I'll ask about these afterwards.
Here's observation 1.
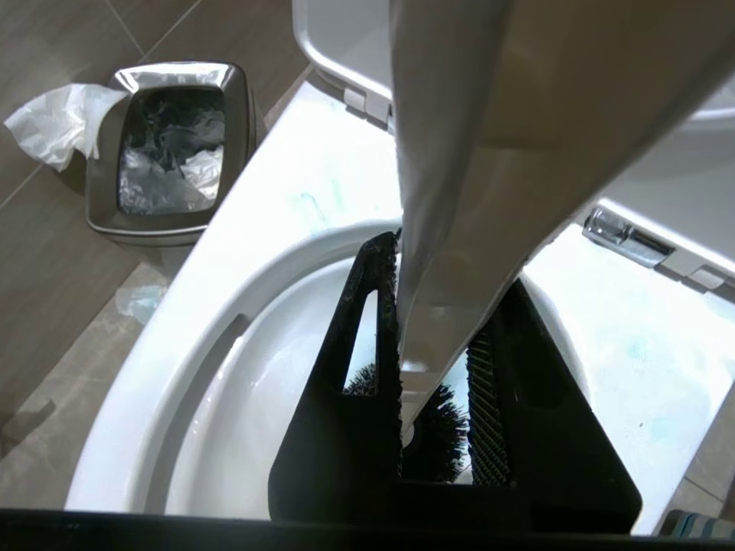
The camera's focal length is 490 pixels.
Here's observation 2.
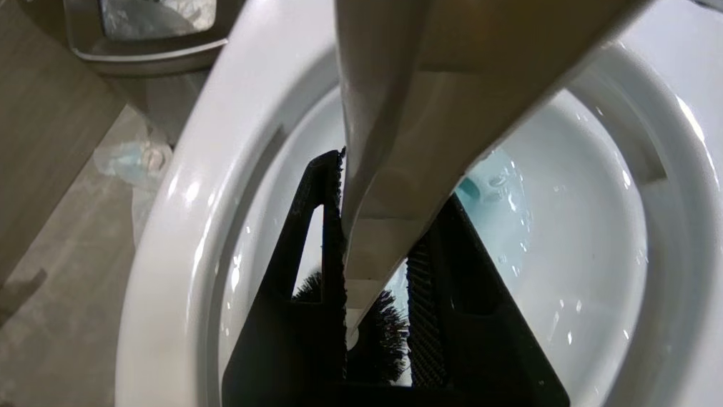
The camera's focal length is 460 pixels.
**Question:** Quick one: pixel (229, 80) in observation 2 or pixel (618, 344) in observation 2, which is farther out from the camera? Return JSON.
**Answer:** {"value": "pixel (618, 344) in observation 2"}

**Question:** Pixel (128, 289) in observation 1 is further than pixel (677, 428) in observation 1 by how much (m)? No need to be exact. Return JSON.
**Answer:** {"value_m": 0.48}

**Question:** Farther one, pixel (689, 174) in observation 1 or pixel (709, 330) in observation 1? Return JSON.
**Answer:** {"value": "pixel (709, 330) in observation 1"}

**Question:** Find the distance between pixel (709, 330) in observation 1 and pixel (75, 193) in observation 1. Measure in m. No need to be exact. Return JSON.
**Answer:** {"value_m": 0.71}

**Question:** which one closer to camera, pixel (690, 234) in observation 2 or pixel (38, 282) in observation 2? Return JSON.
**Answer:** {"value": "pixel (690, 234) in observation 2"}

